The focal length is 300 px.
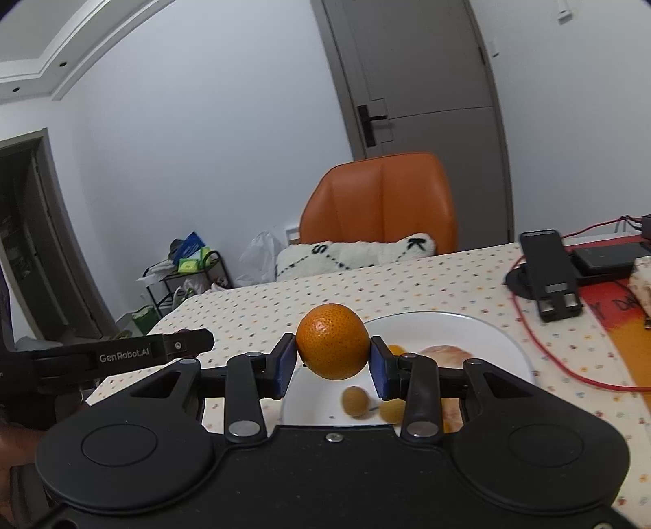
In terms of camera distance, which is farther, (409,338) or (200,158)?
(200,158)

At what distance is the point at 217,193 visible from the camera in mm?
1821

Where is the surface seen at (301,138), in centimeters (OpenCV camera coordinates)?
(-18.8, -74.2, 161.4)

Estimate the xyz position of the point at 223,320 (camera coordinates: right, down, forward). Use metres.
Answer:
(-0.188, 0.087, 0.488)

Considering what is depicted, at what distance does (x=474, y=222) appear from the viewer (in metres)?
1.67

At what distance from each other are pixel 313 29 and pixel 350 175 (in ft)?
3.85

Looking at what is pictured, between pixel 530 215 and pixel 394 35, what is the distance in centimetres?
122.3

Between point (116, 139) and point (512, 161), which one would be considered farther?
point (116, 139)

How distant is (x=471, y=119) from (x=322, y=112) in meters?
0.83

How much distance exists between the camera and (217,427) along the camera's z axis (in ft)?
0.88

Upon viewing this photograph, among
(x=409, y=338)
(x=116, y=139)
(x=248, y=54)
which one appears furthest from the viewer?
(x=116, y=139)

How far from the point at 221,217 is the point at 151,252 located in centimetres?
76.4

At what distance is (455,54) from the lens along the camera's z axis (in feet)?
4.15

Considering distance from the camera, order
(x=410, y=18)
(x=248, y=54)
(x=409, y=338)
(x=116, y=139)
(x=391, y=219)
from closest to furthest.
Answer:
(x=409, y=338) < (x=391, y=219) < (x=410, y=18) < (x=248, y=54) < (x=116, y=139)

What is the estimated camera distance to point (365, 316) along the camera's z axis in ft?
1.32

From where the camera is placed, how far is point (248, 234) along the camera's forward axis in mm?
1912

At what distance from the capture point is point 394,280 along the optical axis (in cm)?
47.2

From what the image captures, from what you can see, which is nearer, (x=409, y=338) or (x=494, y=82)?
(x=409, y=338)

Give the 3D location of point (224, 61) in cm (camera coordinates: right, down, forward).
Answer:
(-67.0, -126.5, 144.9)

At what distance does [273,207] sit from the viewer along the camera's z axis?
1.81m

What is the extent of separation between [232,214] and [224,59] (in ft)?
3.34

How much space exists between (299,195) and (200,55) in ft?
3.81

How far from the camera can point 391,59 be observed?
1343mm
